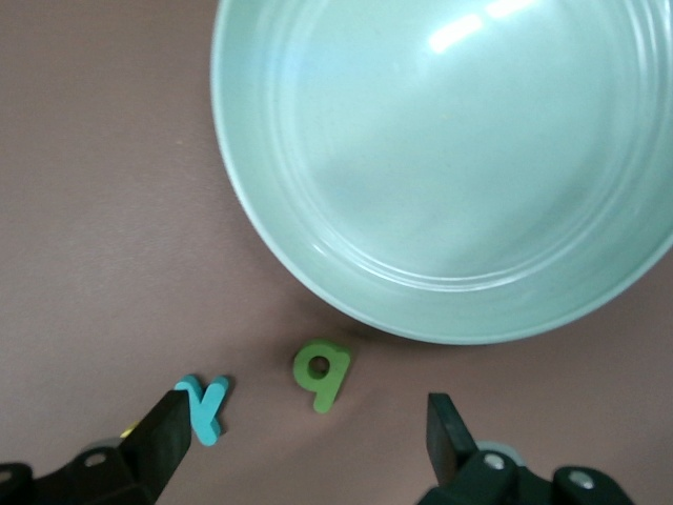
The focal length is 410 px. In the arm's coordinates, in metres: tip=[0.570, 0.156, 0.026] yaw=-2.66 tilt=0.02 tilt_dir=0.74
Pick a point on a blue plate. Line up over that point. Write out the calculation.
Blue plate: pixel (452, 165)
Where the gripper would land: (316, 372)
Error right in the image: about 0.061 m
Error up in the image: about 0.096 m
Image right, in the arm's axes = (cos(yaw), sin(yaw)) = (cos(-2.66), sin(-2.66)) = (-0.886, -0.463)
Image up, in the arm's axes = (-sin(yaw), cos(yaw)) = (0.463, -0.886)
Move = error right * image right + error up * image up = 0.061 * (-0.886, -0.463) + 0.096 * (0.463, -0.886) = (-0.010, -0.113) m
Goal = tip + move = (0.570, 0.156) + (-0.010, -0.113) = (0.560, 0.043) m
Distance to move = sqrt((-0.010)^2 + (-0.113)^2) = 0.113 m
Lined up before the move (within 0.02 m)? 0.113 >= 0.02, so no
